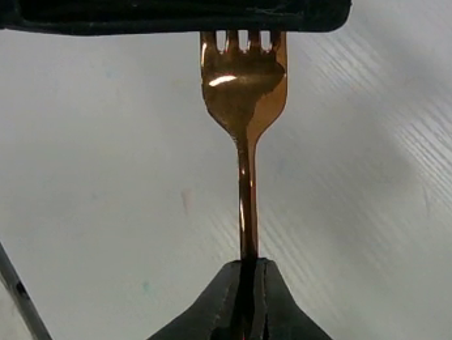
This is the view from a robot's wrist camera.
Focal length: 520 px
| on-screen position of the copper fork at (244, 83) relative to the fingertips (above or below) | above |
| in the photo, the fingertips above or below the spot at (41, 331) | above |
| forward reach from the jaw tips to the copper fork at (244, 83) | 2.9 centimetres |
